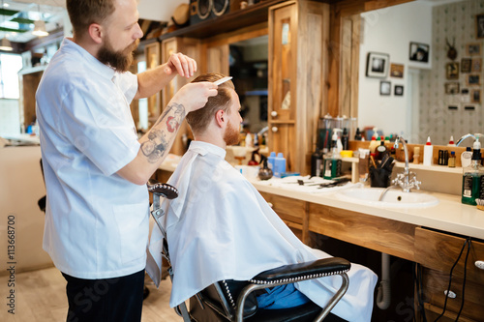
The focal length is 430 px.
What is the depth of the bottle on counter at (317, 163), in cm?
292.8
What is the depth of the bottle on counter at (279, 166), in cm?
294.3
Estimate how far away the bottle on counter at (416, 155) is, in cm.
252.9
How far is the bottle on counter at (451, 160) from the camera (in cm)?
232.8
